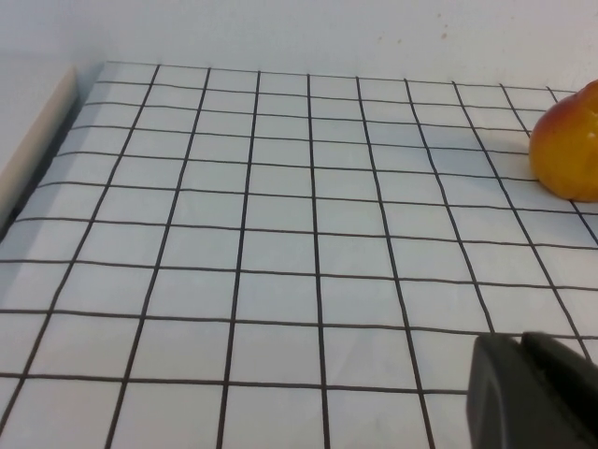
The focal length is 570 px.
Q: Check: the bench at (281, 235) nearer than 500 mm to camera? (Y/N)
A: Y.
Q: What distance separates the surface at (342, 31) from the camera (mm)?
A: 531 mm.
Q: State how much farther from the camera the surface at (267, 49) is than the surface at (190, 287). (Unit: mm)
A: 213 mm.
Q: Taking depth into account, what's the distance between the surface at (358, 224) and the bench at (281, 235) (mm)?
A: 53 mm.
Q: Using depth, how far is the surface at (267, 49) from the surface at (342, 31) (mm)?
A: 72 mm.
